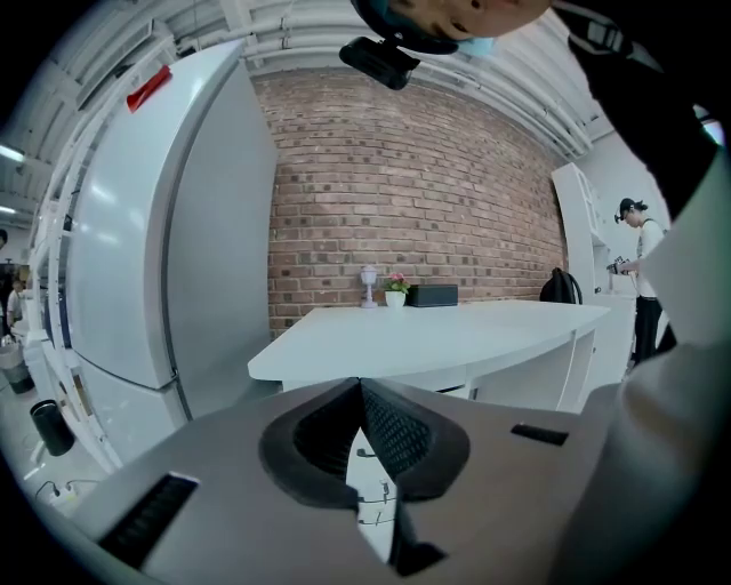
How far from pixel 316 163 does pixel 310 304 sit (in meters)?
0.714

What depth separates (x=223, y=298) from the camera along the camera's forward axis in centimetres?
44.6

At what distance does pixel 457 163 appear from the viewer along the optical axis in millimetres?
920

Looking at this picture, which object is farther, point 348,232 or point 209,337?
point 348,232

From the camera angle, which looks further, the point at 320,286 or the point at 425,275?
the point at 425,275

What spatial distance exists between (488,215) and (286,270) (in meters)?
1.290

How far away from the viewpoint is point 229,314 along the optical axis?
1.538ft

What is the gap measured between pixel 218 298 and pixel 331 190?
26.89 inches

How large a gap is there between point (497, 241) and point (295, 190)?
1.280 m

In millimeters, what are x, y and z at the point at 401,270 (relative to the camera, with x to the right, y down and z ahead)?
(193, -106, 849)

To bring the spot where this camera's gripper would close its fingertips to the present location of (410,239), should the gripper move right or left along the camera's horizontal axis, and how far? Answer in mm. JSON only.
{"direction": "right", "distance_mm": 238}

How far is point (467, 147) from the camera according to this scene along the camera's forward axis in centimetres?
94.4

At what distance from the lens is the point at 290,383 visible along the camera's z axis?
0.184 metres

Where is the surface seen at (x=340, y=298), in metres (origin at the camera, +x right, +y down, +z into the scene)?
(-0.102, 0.035, 0.794)

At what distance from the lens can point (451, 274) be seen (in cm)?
90.9

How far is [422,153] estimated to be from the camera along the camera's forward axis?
0.868 meters

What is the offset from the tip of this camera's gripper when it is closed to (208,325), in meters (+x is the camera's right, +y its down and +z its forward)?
(-0.409, 0.034, 0.247)

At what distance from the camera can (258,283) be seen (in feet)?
2.193

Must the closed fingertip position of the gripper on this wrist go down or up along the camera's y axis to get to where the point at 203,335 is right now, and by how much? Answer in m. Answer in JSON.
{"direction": "down", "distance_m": 0.055}

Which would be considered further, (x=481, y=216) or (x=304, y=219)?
(x=481, y=216)

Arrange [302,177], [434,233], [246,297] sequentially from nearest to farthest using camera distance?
[246,297] → [302,177] → [434,233]

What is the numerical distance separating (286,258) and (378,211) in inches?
19.77

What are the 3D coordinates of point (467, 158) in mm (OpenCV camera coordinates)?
(747, -951, 941)

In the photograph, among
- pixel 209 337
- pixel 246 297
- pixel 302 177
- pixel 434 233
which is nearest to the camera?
pixel 209 337

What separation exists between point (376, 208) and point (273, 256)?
1.795 feet

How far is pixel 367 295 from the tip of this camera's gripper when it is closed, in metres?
0.689

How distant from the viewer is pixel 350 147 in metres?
0.784
